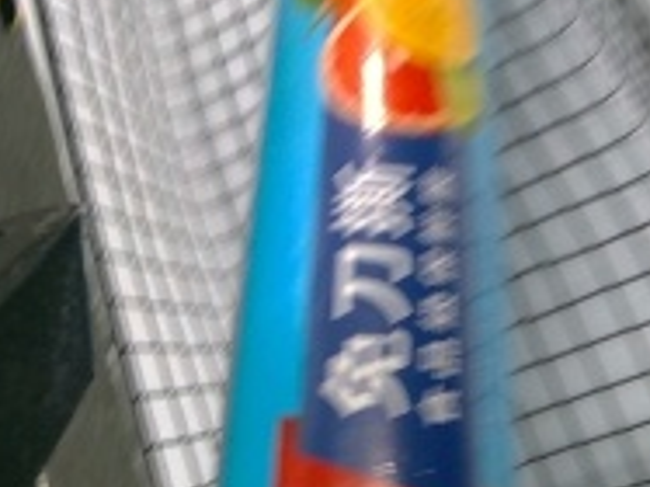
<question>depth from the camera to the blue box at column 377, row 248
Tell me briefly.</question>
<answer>Around 12.5 cm.</answer>
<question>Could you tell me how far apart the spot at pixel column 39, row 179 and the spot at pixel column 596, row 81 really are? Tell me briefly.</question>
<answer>Best guess: 114.6 cm.</answer>
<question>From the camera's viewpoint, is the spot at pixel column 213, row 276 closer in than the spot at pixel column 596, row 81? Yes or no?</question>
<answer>No.</answer>
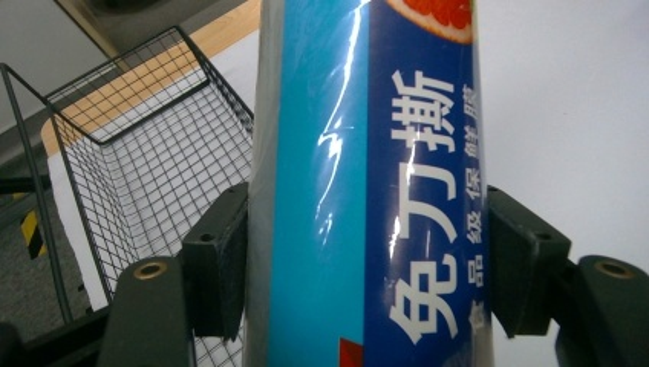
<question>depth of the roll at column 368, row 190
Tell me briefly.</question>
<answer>Around 6.4 cm.</answer>
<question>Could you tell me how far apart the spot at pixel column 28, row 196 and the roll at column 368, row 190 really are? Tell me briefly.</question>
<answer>Best guess: 165.1 cm.</answer>
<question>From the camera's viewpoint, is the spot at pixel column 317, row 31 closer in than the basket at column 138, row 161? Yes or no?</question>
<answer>Yes.</answer>
